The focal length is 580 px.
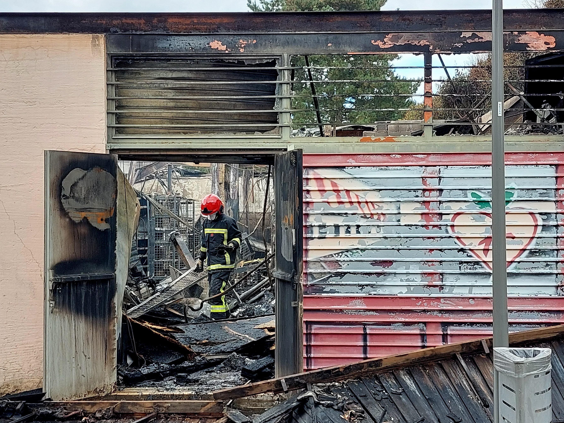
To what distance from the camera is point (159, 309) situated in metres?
10.7

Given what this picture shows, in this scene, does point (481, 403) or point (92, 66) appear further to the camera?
point (92, 66)

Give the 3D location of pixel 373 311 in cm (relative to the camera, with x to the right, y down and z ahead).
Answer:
(101, 110, 646)

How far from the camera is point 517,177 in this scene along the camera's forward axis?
6452 millimetres

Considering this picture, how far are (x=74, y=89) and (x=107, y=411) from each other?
3539 millimetres

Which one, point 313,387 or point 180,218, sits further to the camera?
point 180,218

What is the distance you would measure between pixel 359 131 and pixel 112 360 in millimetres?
3858

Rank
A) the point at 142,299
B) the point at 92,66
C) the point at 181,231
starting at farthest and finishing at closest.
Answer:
1. the point at 181,231
2. the point at 142,299
3. the point at 92,66

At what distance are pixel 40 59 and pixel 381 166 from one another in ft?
13.2

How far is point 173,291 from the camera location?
11.5m

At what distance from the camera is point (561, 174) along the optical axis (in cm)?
642

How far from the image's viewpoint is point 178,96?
6.71 meters

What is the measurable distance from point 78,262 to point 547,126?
5.93 meters

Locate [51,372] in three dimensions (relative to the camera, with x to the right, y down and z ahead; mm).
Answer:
(-2371, 1655, 5938)

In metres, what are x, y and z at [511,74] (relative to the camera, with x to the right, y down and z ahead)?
(6.01, -3.60, 15.36)

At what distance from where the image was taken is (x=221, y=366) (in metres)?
8.10

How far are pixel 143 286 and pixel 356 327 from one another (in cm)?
667

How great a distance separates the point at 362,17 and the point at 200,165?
18.0 meters

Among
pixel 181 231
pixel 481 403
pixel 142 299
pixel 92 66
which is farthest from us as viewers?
pixel 181 231

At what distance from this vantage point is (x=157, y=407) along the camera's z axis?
592 cm

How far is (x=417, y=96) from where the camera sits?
21.0ft

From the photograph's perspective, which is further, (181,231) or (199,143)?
(181,231)

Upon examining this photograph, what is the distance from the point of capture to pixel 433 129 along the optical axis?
23.4 feet
